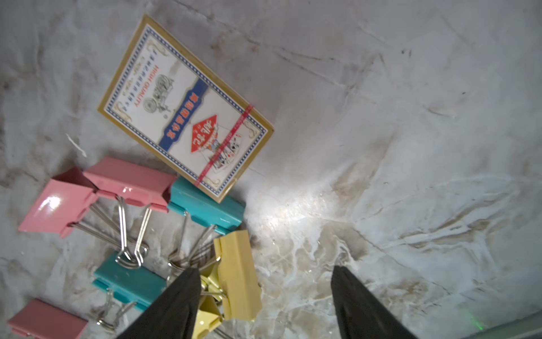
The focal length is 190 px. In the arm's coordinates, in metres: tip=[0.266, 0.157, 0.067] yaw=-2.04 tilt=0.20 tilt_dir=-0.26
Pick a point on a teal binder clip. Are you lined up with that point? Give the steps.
Teal binder clip: at (190, 201)
Spot straight below the gripper: (271, 217)
Offset right in the image ≈ -0.054 m
Offset up in the image ≈ 0.018 m
Image right, in the arm's axes = (cos(yaw), sin(yaw)) = (cos(-2.04), sin(-2.04)) = (-0.452, -0.892)
Image up, in the arm's axes = (-sin(yaw), cos(yaw)) = (0.892, -0.452)
Move = offset right · image right + offset up · image up = -0.054 · (-0.452, -0.892) + 0.018 · (0.892, -0.452) = (0.040, 0.040) m
Goal = tip + move = (0.266, 0.157) + (0.040, 0.040) = (0.306, 0.197) m
Length of the move = √(0.040² + 0.040²) = 0.057 m
Lined up (within 0.02 m)? 0.057 ≥ 0.02, so no
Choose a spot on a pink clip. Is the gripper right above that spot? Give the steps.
Pink clip: at (125, 179)
Spot straight below the gripper: (271, 217)
Offset right in the image ≈ -0.095 m
Offset up in the image ≈ 0.034 m
Image right, in the arm's axes = (cos(yaw), sin(yaw)) = (cos(-2.04), sin(-2.04)) = (-0.452, -0.892)
Image up, in the arm's axes = (-sin(yaw), cos(yaw)) = (0.892, -0.452)
Move = offset right · image right + offset up · image up = -0.095 · (-0.452, -0.892) + 0.034 · (0.892, -0.452) = (0.073, 0.069) m
Goal = tip + move = (0.266, 0.157) + (0.073, 0.069) = (0.339, 0.226) m
Length of the move = √(0.073² + 0.069²) = 0.100 m
Lined up (within 0.02 m)? 0.100 ≥ 0.02, so no
